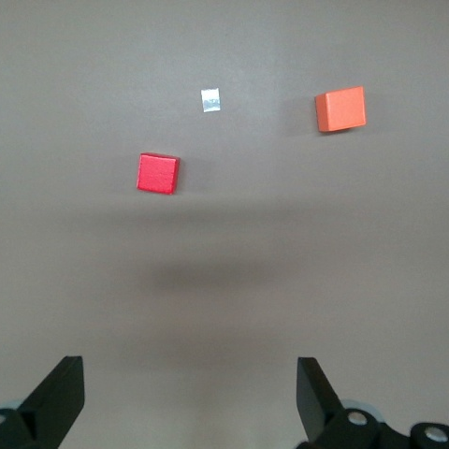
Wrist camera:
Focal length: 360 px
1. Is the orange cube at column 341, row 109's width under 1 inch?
no
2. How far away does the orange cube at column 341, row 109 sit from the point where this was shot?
The orange cube at column 341, row 109 sits about 0.464 meters away.
